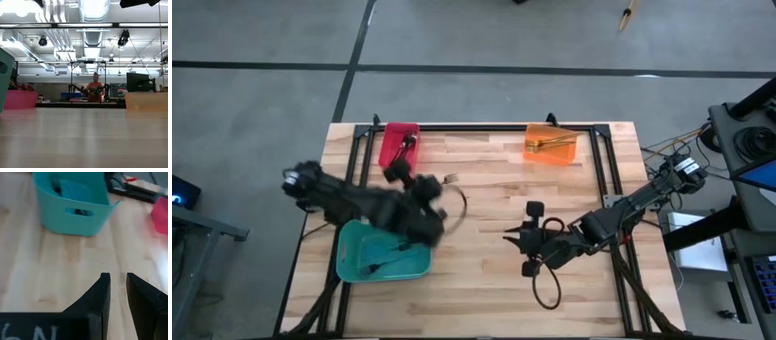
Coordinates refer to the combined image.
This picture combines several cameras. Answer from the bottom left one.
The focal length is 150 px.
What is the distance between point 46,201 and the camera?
29.9 cm

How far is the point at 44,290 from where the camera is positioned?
0.999ft

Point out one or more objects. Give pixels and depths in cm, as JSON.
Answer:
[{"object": "teal bin", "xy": [77, 204], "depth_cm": 29.5}]

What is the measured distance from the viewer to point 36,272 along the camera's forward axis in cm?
32.2

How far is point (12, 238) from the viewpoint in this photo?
35.6cm

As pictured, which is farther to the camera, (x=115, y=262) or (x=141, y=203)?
(x=141, y=203)

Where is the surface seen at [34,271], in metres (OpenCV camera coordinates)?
(-0.098, 0.031, 0.323)

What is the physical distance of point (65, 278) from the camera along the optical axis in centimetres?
32.9

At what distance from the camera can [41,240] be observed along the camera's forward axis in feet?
1.21

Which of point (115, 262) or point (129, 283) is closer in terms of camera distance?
point (129, 283)

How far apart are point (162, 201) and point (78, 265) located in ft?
1.37

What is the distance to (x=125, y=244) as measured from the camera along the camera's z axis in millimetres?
424

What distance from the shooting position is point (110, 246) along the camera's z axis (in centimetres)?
40.8

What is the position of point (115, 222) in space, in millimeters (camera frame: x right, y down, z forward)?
(101, -108, 472)

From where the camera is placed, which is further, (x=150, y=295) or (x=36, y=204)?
(x=36, y=204)

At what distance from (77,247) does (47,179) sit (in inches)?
10.32

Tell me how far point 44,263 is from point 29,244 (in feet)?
0.20

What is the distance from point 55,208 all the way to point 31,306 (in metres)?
0.19
